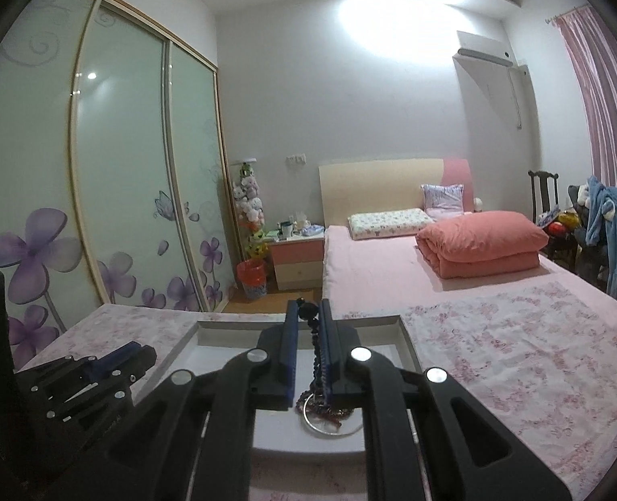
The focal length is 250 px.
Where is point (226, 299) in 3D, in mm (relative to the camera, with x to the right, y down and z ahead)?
(-722, 433, 2071)

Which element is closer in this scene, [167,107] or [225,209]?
[167,107]

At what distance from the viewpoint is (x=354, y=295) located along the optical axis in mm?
1101

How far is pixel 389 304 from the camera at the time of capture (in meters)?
0.982

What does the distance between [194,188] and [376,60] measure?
6.635 ft

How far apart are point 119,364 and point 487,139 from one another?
9.576 ft

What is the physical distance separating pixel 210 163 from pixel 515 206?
3176mm

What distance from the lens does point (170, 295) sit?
1.353 meters

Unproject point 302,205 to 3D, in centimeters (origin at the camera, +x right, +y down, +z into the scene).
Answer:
(-6.0, -41.4, 227.9)

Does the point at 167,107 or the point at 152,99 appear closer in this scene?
the point at 152,99

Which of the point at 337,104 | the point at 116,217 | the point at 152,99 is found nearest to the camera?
the point at 116,217

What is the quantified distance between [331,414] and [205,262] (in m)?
1.767

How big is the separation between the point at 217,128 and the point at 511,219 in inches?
95.91

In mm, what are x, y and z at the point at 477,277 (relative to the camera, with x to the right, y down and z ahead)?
(852, 136, 1032)

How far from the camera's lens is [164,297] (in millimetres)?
1303

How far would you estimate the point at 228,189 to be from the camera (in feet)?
7.281

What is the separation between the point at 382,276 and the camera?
122.0 cm

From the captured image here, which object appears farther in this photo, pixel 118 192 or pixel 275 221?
pixel 275 221

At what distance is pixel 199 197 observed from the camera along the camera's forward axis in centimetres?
176.0

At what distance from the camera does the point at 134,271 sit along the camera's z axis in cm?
106.6

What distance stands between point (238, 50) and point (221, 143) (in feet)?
3.509

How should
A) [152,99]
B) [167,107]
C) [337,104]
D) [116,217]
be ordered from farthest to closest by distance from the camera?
[337,104]
[167,107]
[152,99]
[116,217]

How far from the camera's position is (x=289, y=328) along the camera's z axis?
9.1 centimetres
